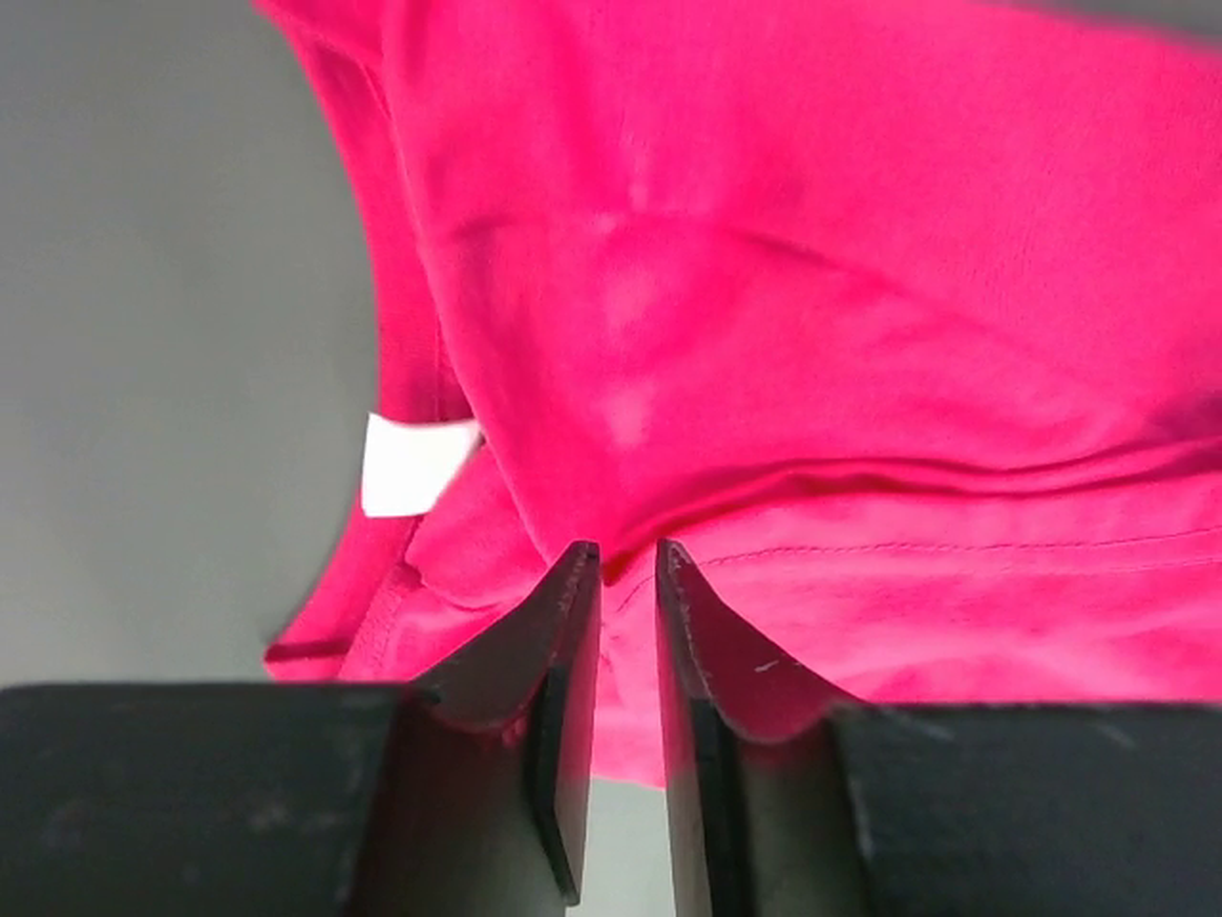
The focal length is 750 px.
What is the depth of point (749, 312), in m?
0.154
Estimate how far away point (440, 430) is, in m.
0.167
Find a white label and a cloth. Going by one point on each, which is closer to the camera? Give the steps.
White label: at (411, 465), depth ~ 16.9 cm
Cloth: at (821, 287), depth ~ 14.9 cm
Comparison: 14.9 < 16.9
Closer: cloth
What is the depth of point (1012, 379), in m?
0.153
